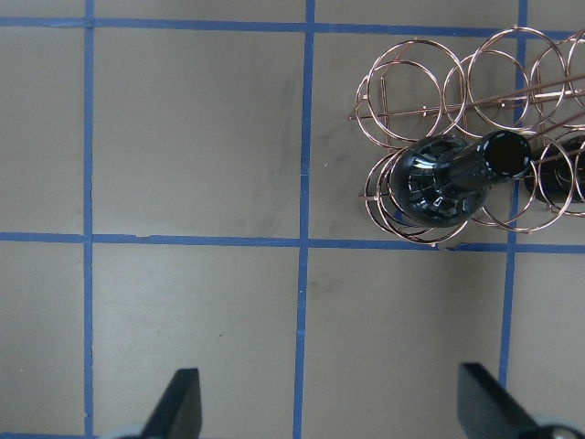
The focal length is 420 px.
Question: How far back from the lens is the spot at pixel (462, 132) (m)? Number only.
Answer: 0.436

Question: Q: distance between the spot at pixel (274, 172) and the spot at pixel (462, 132) (m)? Number only.
Answer: 0.204

Question: If I drew a straight line from the spot at pixel (72, 283) to the spot at pixel (257, 420), how long would it be (m)? Number only.
Answer: 0.265

Question: I want to know how far the spot at pixel (232, 215) is from the spot at pixel (526, 77). I need it in m. Number only.
Answer: 0.361

Question: What depth would a depth sensor at the camera report for the spot at pixel (257, 420) (m)? Number only.
Answer: 0.494

Question: Give the depth of the spot at pixel (232, 215) relative to the camera. I need it in m. Number only.
Answer: 0.479

Question: Where along the depth axis is the spot at pixel (228, 408), counting from the camera (m)? Number only.
Answer: 0.493

